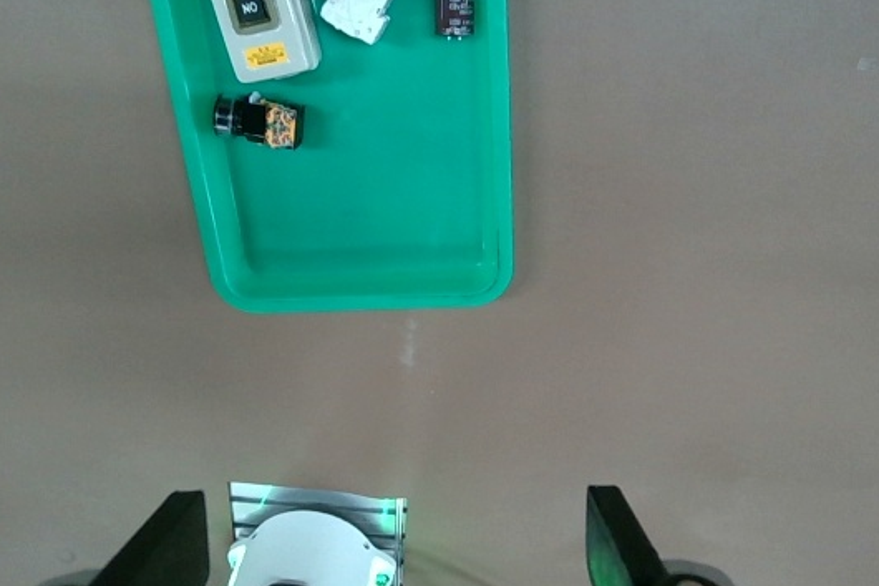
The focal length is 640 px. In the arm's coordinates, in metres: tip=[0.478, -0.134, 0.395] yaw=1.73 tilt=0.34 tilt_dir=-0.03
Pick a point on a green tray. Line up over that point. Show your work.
Green tray: pixel (390, 211)
Spot straight below the gripper: (458, 133)
Gap right in the image: about -0.059 m
Gap up in the image: about -0.069 m
Image right, in the arm's axes = (cos(yaw), sin(yaw)) = (cos(1.73), sin(1.73)) = (-0.159, 0.987)
Image up, in the arm's axes = (-sin(yaw), cos(yaw)) = (-0.987, -0.159)
Move = gap right * image right + gap up * image up = -0.059 * (-0.159, 0.987) + (-0.069) * (-0.987, -0.159) = (0.077, -0.047) m
New position = tip + move = (0.478, -0.134) + (0.077, -0.047) = (0.555, -0.181) m
Distance to move = sqrt(0.077^2 + (-0.047)^2) = 0.090 m
Lined up before the move (within 0.02 m)? 0.090 >= 0.02, so no
